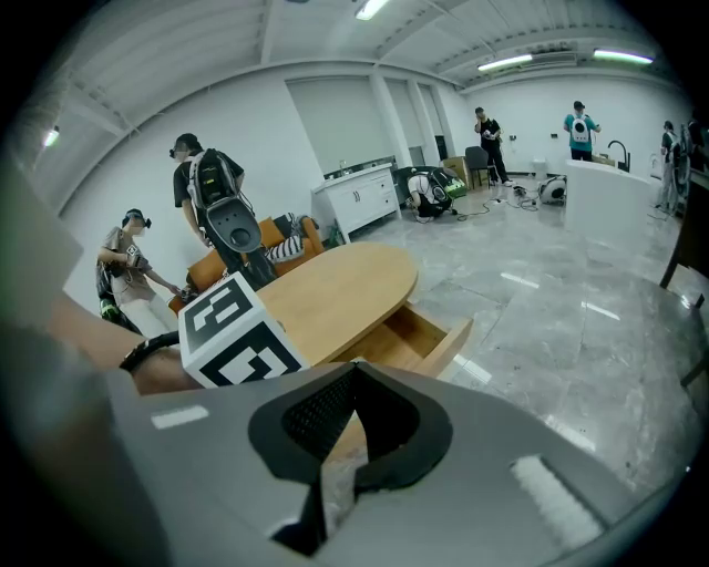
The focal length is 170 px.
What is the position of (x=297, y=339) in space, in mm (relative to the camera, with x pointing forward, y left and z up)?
(319, 121, -119)

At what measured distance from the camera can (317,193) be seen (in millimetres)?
1858

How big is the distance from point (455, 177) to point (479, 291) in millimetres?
1272

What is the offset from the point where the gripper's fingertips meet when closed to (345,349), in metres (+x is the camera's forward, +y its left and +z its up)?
(0.168, 0.013, -0.065)

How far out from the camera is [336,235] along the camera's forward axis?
2.021 m

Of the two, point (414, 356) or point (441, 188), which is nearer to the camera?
point (414, 356)

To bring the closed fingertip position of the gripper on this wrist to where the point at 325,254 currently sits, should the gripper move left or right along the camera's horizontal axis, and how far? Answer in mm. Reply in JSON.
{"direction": "left", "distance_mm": 124}

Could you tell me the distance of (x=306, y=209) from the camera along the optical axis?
79.61 inches

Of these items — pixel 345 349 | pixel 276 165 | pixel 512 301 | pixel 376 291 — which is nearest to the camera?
pixel 345 349

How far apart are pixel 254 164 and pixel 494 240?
255.6cm

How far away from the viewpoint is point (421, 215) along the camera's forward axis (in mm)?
1871

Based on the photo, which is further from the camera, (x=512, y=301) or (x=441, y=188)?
(x=441, y=188)

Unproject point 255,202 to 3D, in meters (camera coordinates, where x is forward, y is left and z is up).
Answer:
(1.698, 1.206, 0.938)

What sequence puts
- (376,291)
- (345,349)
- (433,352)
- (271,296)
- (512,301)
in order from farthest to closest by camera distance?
(512,301) → (271,296) → (376,291) → (345,349) → (433,352)

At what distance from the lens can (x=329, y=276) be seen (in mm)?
493

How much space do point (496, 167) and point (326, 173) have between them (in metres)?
3.153

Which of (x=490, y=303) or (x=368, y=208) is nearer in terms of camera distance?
(x=490, y=303)

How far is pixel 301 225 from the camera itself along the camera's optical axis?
1.524 meters

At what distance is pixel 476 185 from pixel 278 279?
3.823 meters

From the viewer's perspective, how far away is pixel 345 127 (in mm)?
1955

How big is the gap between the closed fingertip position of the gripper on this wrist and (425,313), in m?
0.244

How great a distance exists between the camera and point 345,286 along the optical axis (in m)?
0.418

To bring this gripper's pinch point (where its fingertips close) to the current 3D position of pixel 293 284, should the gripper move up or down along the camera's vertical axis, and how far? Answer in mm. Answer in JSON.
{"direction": "up", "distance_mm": 42}

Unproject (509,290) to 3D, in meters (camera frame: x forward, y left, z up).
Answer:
(0.690, -0.790, -0.051)

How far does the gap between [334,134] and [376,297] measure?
8.805ft

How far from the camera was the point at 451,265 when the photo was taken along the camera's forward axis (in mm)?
1036

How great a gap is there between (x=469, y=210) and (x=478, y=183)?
1732mm
